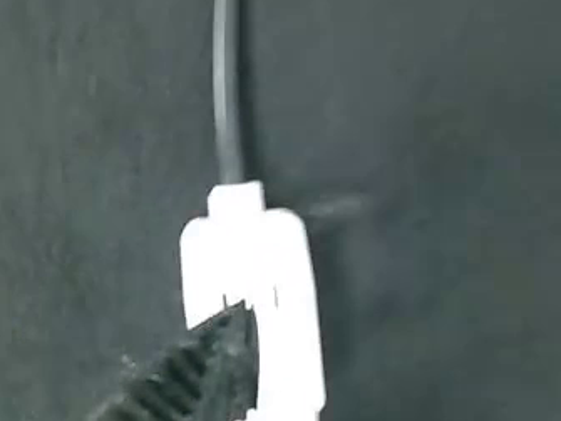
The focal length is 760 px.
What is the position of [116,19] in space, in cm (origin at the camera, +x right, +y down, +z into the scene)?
(-3.8, -4.5, 18.1)

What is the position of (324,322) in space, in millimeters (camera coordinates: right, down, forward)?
(11, 29, 195)

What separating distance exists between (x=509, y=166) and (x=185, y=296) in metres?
0.090

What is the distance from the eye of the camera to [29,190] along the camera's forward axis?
0.184 m

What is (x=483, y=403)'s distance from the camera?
0.202 meters

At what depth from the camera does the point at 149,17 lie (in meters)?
0.183

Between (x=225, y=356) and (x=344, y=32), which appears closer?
(x=225, y=356)

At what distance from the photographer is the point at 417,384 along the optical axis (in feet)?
0.656

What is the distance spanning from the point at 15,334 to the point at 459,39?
5.17 inches

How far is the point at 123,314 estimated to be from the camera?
18.9cm

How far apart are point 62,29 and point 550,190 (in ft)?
0.422

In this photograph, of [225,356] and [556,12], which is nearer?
[225,356]

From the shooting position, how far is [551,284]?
0.202 metres

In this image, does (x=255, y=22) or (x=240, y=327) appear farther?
(x=255, y=22)

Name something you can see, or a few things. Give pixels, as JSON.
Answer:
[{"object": "dark cord", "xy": [228, 4]}]

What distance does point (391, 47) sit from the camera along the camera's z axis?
0.625 ft

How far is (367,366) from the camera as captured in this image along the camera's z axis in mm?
199
